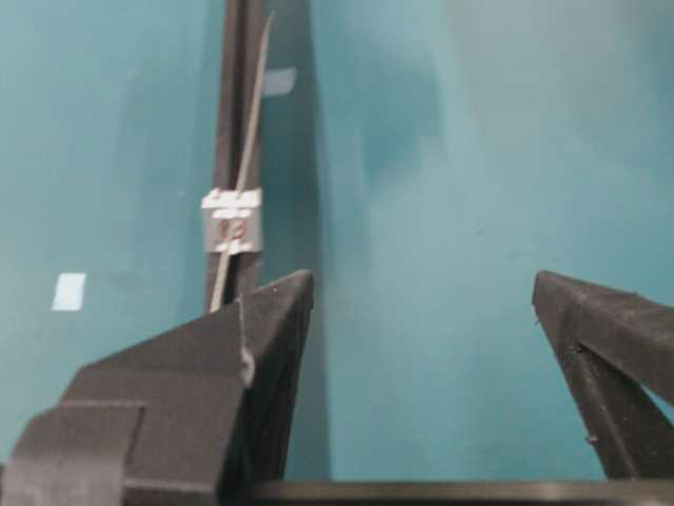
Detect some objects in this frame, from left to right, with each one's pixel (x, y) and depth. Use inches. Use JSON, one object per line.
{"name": "white tape piece", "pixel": [68, 293], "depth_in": 11.2}
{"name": "silver metal clamp", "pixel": [231, 219], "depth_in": 9.5}
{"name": "black metal rail", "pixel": [244, 19], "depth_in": 13.8}
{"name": "white tape piece", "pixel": [278, 82], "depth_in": 14.5}

